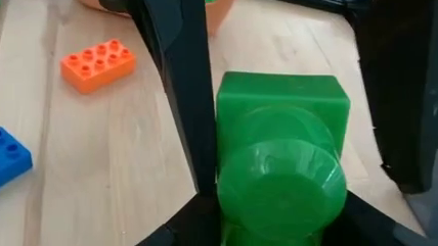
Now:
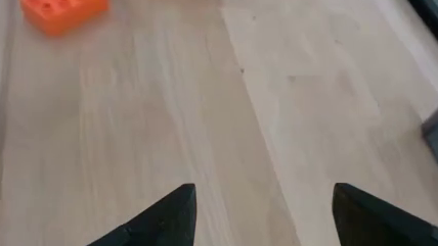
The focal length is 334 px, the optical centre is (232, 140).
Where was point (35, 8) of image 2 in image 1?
[74, 70]
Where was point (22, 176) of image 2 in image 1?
[59, 219]
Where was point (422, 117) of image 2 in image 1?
hidden
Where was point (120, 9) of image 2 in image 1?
[143, 71]
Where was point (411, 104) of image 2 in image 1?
hidden
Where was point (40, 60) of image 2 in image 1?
[75, 114]
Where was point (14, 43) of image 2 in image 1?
[53, 98]
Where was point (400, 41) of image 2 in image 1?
hidden
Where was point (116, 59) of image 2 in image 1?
[140, 116]
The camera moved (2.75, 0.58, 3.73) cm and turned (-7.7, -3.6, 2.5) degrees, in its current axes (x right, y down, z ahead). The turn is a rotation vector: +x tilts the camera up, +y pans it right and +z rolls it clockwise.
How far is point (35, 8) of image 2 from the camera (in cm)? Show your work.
Same point in image 1: (74, 70)
Lens distortion: small
Corrected for the turn = (74, 70) rotated by (7.7, 3.6, -2.5) degrees = (90, 31)
Parallax in x = 90 - 35 = 55 px
Pixels from centre = 90 - 232 = -142 px
Depth = (focal length · move right - pixels from centre · move ahead) / parallax = (334 · 2.75 - (-142) · 3.73) / 55 = (918.5 - (-529.66)) / 55 = 1448.16 / 55 = 26.3 cm
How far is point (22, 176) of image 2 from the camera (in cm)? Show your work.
Same point in image 1: (59, 219)
Lens distortion: small
Corrected for the turn = (59, 219) rotated by (7.7, 3.6, -2.5) degrees = (91, 178)
Parallax in x = 91 - 22 = 69 px
Pixels from centre = 91 - 232 = -141 px
Depth = (focal length · move right - pixels from centre · move ahead) / parallax = (334 · 2.75 - (-141) · 3.73) / 69 = (918.5 - (-525.93)) / 69 = 1444.43 / 69 = 20.9 cm
